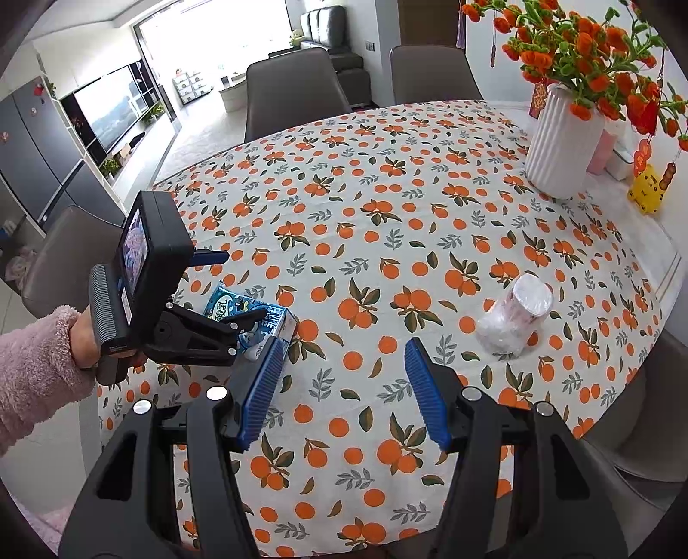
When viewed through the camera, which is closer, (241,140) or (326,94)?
(326,94)

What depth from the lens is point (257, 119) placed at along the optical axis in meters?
0.976

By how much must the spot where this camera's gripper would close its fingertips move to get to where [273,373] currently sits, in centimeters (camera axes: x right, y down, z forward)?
(-3.2, 0.7, -1.9)

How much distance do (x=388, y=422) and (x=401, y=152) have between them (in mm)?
457

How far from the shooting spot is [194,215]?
0.454 metres

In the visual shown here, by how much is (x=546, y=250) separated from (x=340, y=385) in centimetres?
34.5

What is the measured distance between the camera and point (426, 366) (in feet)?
0.327

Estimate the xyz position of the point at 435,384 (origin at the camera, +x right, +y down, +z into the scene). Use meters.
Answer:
(0.034, 0.040, 0.088)

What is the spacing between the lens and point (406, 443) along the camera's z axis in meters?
0.219

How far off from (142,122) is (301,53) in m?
4.003

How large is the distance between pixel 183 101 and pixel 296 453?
252.90 inches

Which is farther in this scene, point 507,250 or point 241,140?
point 241,140

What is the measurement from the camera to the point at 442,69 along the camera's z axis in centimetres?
77.8

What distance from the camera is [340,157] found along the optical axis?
47.9 centimetres

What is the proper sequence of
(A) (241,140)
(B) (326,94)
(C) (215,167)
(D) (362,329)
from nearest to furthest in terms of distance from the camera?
(D) (362,329)
(C) (215,167)
(B) (326,94)
(A) (241,140)

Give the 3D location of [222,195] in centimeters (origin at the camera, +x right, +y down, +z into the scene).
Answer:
(-24.1, -16.1, 47.2)

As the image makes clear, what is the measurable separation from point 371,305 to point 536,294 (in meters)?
0.186

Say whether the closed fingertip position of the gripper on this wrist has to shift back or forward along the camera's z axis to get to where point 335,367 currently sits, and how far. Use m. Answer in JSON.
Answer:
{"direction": "forward", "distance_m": 0.144}

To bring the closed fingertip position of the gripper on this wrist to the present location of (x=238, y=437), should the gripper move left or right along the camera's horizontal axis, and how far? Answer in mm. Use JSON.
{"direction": "left", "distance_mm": 33}

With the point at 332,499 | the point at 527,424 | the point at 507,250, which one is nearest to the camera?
the point at 527,424

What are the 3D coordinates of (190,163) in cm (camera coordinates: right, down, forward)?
(-154.7, -114.3, 217.1)

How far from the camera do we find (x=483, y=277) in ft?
0.996

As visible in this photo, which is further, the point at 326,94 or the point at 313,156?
the point at 326,94

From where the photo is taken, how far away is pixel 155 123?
9.659ft

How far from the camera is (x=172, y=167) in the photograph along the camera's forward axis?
2.252 metres

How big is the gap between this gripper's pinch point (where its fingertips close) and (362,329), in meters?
0.166

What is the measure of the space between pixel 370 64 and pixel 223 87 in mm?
2185
